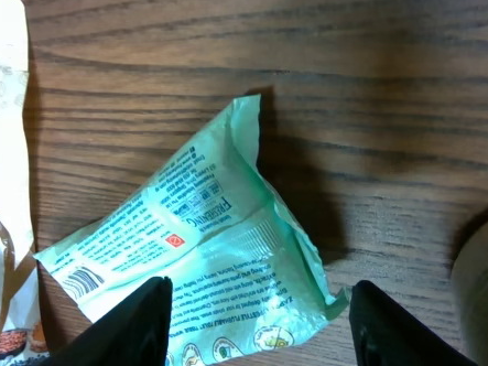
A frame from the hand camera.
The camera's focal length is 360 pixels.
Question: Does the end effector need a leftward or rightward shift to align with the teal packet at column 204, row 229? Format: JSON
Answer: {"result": "left"}

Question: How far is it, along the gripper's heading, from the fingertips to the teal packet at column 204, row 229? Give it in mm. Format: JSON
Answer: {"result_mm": 23}

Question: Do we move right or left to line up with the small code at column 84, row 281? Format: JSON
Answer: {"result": "left"}

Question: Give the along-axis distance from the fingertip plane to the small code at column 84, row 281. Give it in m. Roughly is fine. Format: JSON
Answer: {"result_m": 0.04}

